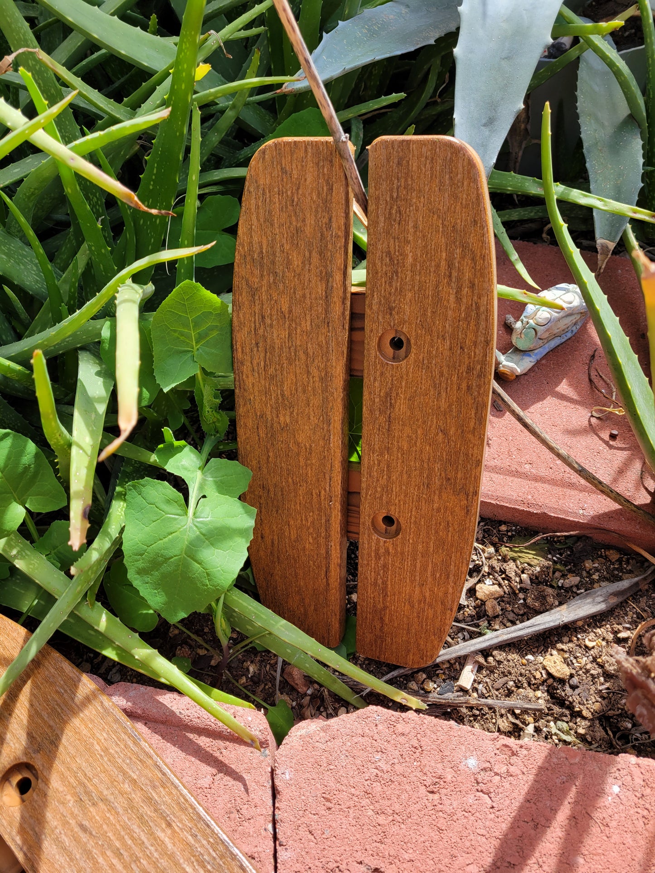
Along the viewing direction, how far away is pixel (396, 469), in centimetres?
54 centimetres

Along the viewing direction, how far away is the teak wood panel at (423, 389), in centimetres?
51 centimetres

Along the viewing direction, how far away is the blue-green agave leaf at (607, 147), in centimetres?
71 centimetres

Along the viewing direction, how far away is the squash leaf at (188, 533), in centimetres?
52 centimetres

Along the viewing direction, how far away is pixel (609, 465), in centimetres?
70 centimetres

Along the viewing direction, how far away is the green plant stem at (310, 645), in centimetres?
57 centimetres

